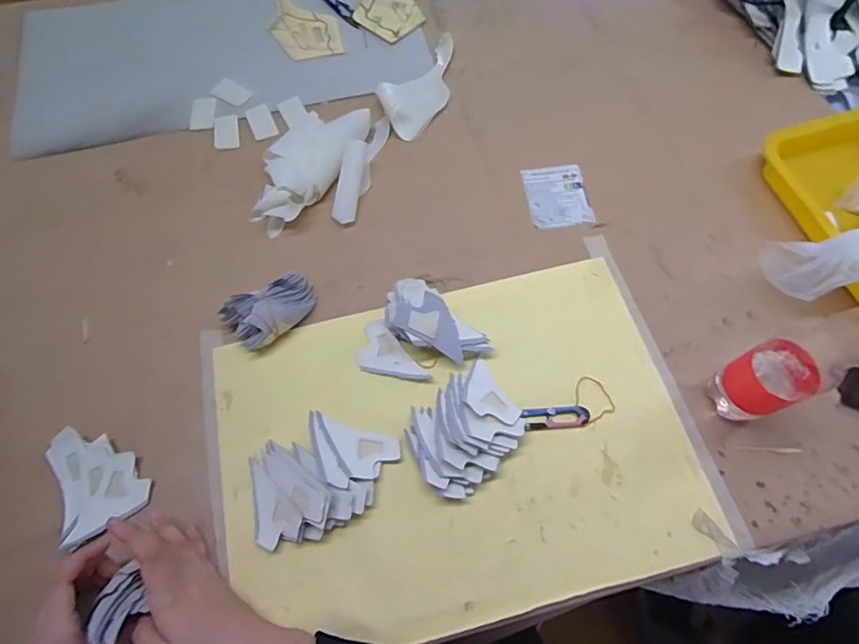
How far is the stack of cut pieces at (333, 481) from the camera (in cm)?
48.2
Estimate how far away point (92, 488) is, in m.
0.475
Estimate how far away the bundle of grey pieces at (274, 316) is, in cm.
54.3
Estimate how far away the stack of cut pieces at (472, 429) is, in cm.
49.9
